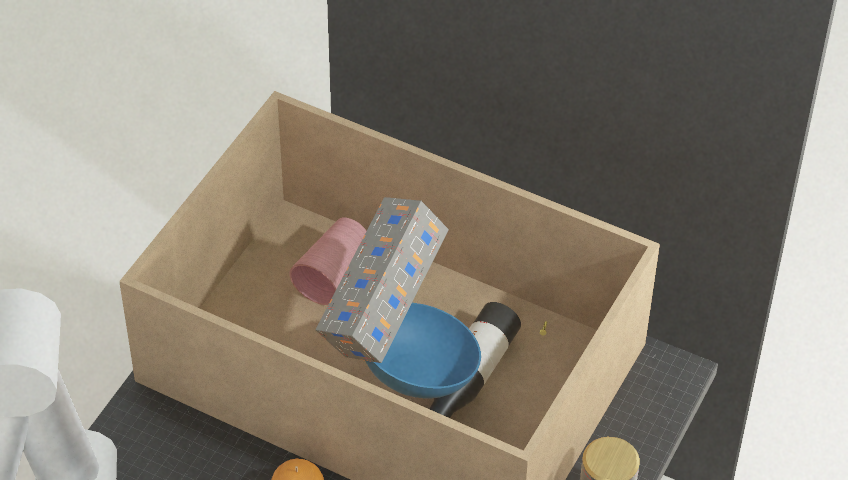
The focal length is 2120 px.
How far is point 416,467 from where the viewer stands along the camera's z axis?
274.5 centimetres

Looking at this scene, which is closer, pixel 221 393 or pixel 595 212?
pixel 221 393

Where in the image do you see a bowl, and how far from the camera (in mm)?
[429,355], 2912 mm

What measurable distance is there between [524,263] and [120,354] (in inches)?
41.08

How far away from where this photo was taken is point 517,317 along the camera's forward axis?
2.969 metres

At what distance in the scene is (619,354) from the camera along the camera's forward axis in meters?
2.868

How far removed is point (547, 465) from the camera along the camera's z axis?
2718 millimetres

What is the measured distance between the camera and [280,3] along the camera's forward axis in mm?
4354

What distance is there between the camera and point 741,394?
3350mm

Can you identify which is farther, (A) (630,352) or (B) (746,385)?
(B) (746,385)

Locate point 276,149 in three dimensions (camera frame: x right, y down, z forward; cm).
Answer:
(-21.4, -13.1, 307.3)

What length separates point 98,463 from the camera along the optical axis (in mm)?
2706

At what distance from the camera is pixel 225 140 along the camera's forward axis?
4102 mm

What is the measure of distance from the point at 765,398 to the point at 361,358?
3.763 feet

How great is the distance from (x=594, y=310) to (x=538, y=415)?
17.9 cm

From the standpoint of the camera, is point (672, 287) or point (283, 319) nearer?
point (283, 319)

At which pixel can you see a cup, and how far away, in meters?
(327,261), 2.995 meters

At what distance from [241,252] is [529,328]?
439 mm

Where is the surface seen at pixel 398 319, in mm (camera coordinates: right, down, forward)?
(-34, 105, 2797)
